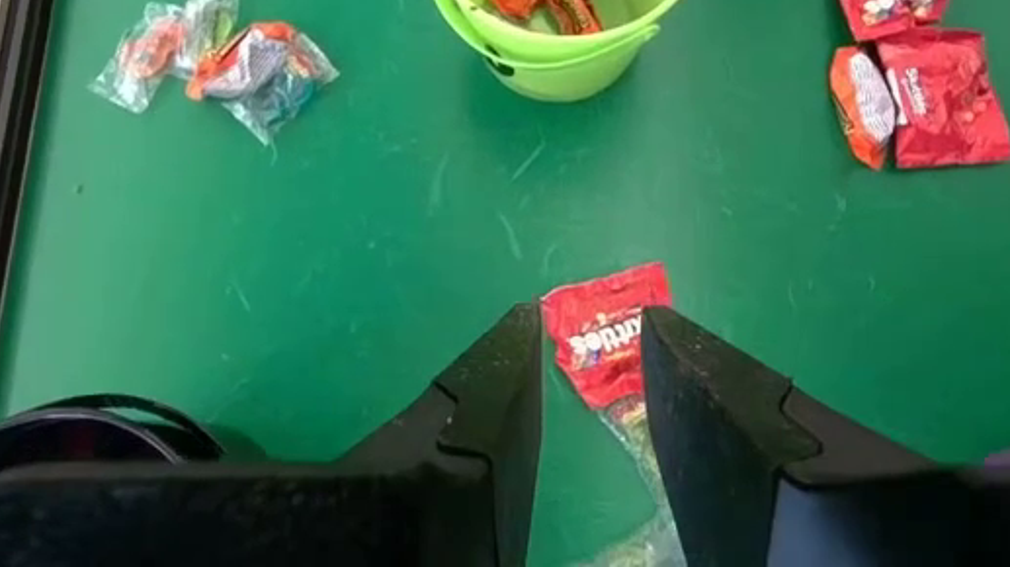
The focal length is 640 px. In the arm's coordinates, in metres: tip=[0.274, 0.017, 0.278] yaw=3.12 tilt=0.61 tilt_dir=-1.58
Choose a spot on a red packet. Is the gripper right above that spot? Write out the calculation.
Red packet: pixel (604, 333)
Going straight down, the gripper lands at: (561, 375)
Gap right in the picture ~ 0.026 m
Gap up in the picture ~ 0.025 m
Picture right, in the arm's axes = (cos(yaw), sin(yaw)) = (cos(3.12), sin(3.12)) = (-1.000, 0.022)
Picture up, in the arm's axes = (-sin(yaw), cos(yaw)) = (-0.022, -1.000)
Move = gap right * picture right + gap up * picture up = 0.026 * (-1.000, 0.022) + 0.025 * (-0.022, -1.000) = (-0.027, -0.024) m
Target = tip + move = (0.274, 0.017) + (-0.027, -0.024) = (0.247, -0.007) m
Length of the move = sqrt((-0.027)**2 + (-0.024)**2) = 0.036 m
Lined up (within 0.02 m)? 0.036 >= 0.02, so no
